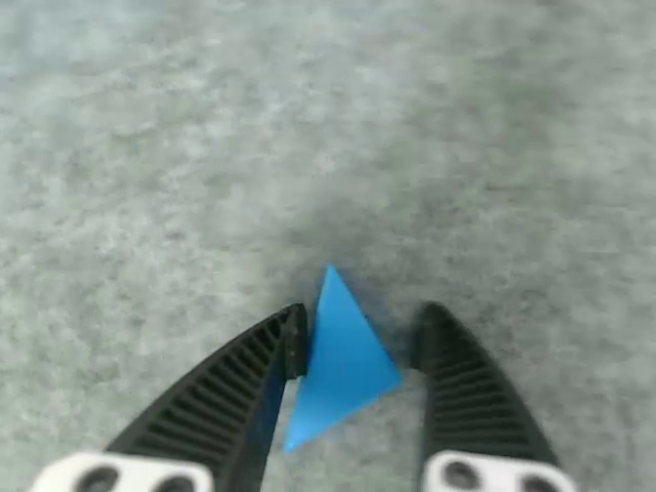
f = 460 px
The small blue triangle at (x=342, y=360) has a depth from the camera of 11.5 centimetres.
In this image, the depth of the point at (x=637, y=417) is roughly 12.1 centimetres.
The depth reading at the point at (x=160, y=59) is 12.4 centimetres.
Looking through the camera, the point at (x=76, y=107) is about 12.5 centimetres away.
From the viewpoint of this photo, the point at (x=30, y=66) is 12.6 centimetres away.
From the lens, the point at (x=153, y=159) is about 12.5 centimetres away.
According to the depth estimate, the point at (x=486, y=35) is 12.0 centimetres from the camera.
